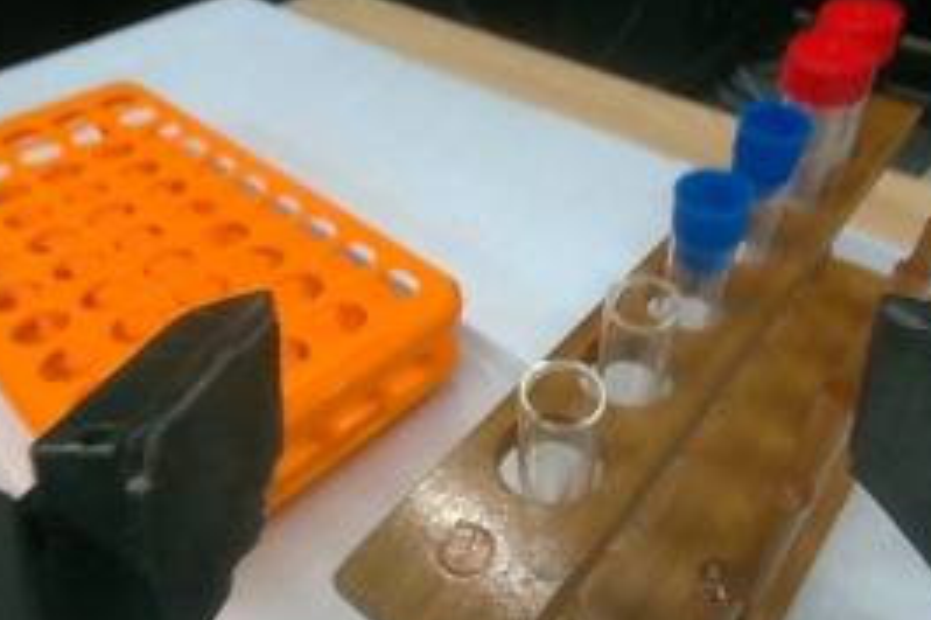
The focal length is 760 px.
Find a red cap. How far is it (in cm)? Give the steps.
Position in the image: (824, 61)
Edges: (785, 56), (871, 85)
Apparent size = sqrt((871 - 785)^2 + (85 - 56)^2) = 91 px
Actual size: about 2.2 cm
Distance from the camera = focal length * actual size / apparent size = 760 * 2.2 / 91 = 18.4 cm
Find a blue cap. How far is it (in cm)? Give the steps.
Position in the image: (775, 131)
Edges: (738, 137), (801, 158)
Apparent size = sqrt((801 - 738)^2 + (158 - 137)^2) = 66 px
Actual size: about 1.4 cm
Distance from the camera = focal length * actual size / apparent size = 760 * 1.4 / 66 = 16.1 cm
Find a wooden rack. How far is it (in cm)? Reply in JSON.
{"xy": [558, 604], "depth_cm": 13.2}
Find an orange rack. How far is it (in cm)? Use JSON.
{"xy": [89, 218], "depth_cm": 28.4}
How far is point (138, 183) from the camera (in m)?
0.30
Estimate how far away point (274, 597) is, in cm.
21.9
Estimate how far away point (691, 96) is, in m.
1.71
